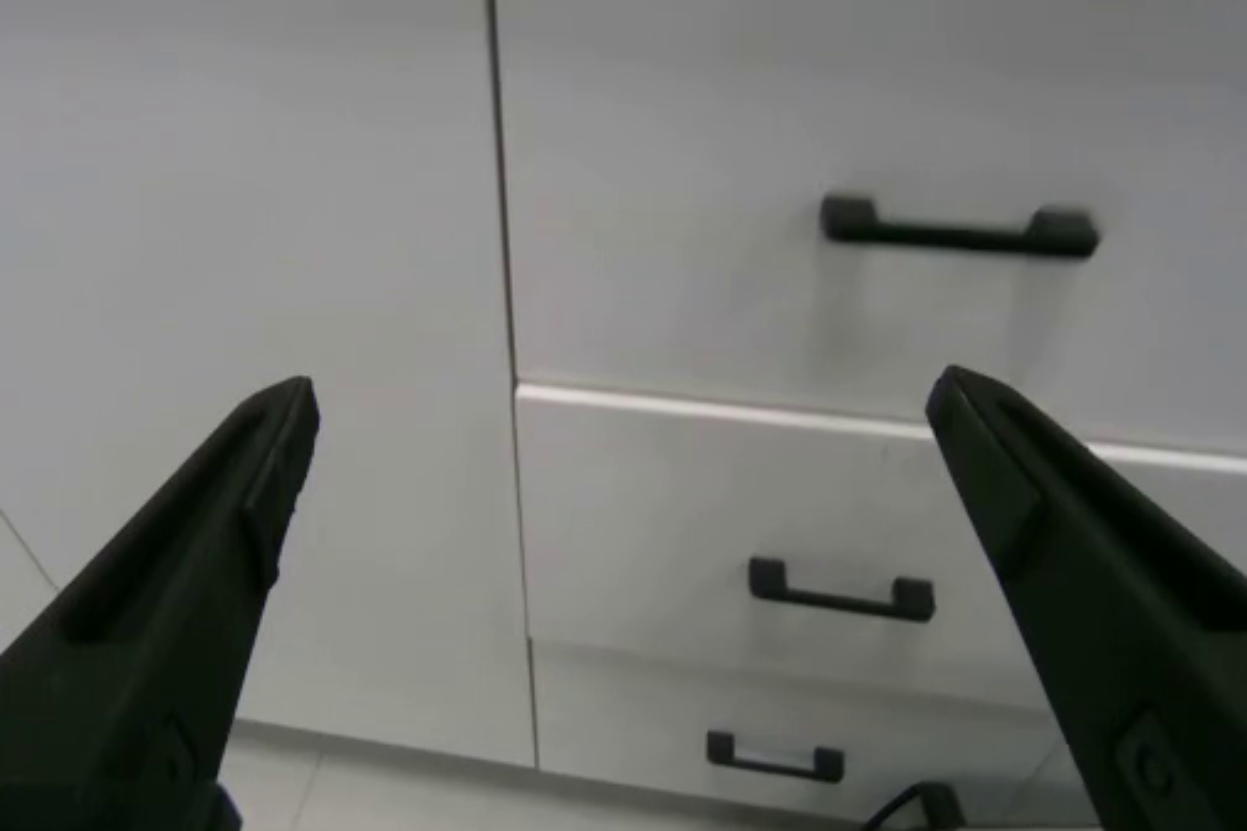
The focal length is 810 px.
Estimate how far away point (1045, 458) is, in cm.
10.5
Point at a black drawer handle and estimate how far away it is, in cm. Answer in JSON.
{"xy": [1060, 236], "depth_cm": 30.3}
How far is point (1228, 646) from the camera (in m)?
0.077
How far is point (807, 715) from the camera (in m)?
0.554
